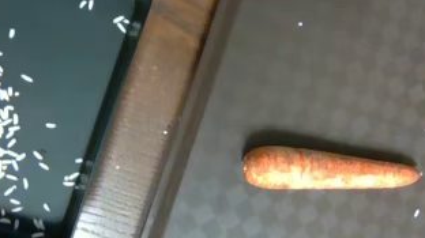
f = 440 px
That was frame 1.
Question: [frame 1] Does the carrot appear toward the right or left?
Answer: Right.

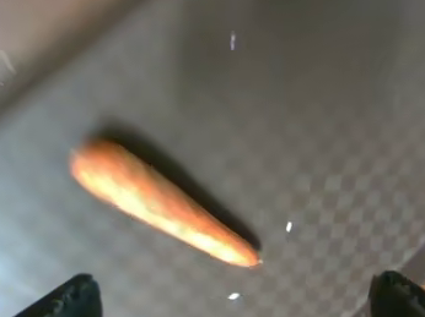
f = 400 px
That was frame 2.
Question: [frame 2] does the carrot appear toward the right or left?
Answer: Left.

